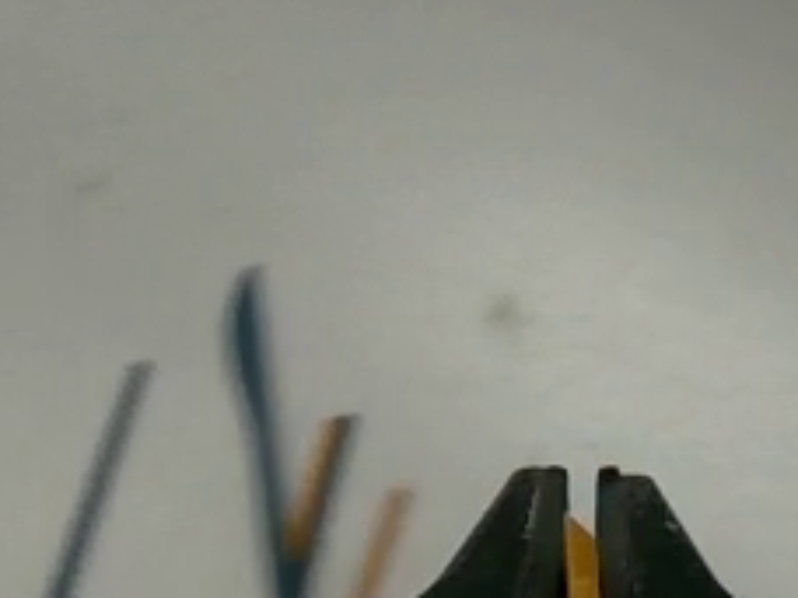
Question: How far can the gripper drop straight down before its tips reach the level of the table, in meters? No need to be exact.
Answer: About 0.29 meters

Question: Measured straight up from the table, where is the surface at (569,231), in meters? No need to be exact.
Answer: About 0.00 meters

